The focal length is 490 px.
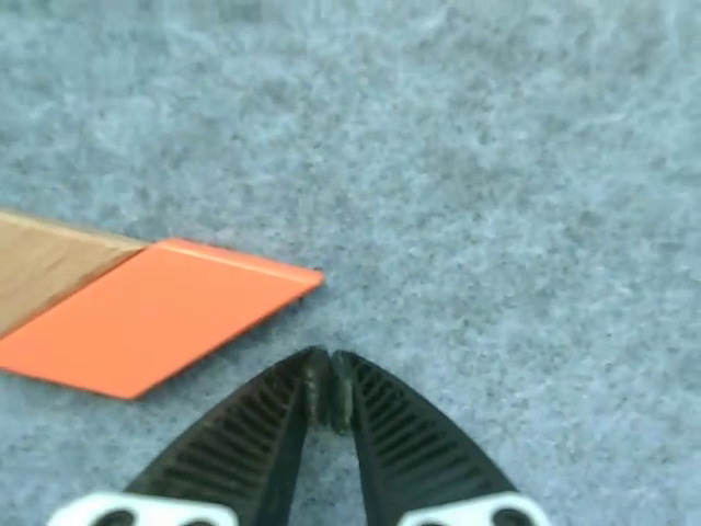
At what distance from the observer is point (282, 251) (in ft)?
0.364

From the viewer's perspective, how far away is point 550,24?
0.340 feet

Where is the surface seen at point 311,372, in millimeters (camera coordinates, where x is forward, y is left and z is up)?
(108, 12, -24)

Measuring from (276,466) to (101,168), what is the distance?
7.2 cm

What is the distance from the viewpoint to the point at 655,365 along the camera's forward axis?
4.74 inches

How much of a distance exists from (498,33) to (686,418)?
0.338 ft

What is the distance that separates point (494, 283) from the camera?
0.377 ft

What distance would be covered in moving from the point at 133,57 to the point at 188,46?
1.2 cm

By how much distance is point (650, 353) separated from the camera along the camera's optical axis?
12.0 cm

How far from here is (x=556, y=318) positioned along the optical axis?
0.117m

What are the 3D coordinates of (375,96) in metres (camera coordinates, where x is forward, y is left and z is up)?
(0.105, -0.002, 0.035)

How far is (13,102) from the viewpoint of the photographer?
0.103m

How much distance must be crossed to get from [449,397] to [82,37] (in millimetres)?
112

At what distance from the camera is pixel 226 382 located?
0.383 feet

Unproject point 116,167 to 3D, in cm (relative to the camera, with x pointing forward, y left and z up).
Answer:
(10.6, 5.3, 2.1)

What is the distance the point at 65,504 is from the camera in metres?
0.119

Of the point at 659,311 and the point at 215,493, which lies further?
the point at 659,311

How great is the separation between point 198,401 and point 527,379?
79mm

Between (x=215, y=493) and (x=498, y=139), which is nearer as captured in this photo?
(x=215, y=493)

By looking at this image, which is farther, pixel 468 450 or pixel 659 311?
pixel 659 311

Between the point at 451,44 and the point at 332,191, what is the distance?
0.130 feet
